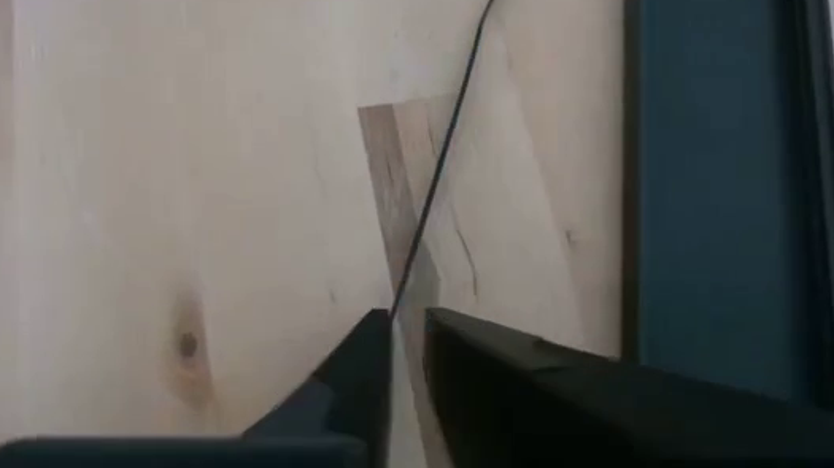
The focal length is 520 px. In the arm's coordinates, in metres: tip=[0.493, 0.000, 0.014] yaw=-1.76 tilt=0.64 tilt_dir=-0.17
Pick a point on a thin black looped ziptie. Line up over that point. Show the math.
Thin black looped ziptie: at (444, 151)
Spot straight below the gripper: (401, 334)
Error right in the picture ≈ 0.012 m
Error up in the picture ≈ 0.048 m
Picture right, in the arm's axes = (cos(yaw), sin(yaw)) = (cos(-1.76), sin(-1.76)) = (-0.188, -0.982)
Picture up, in the arm's axes = (-sin(yaw), cos(yaw)) = (0.982, -0.188)
Move = error right · picture right + error up · picture up = 0.012 · (-0.188, -0.982) + 0.048 · (0.982, -0.188) = (0.045, -0.021) m
New position = tip + move = (0.493, 0.000) + (0.045, -0.021) = (0.538, -0.021) m
Distance to move = √(0.045² + (-0.021)²) = 0.050 m
Lined up to begin with (within 0.02 m)? 0.050 ≥ 0.02, so no
